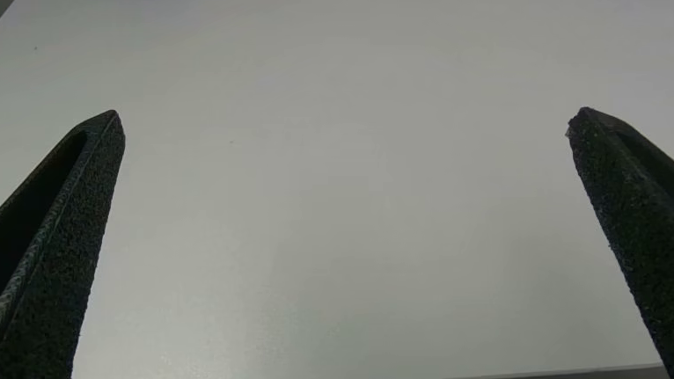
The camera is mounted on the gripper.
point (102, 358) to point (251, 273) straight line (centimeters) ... 7
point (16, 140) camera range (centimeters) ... 34
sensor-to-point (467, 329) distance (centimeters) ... 23
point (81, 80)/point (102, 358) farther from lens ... point (81, 80)
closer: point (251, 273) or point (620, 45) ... point (251, 273)
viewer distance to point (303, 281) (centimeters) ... 26
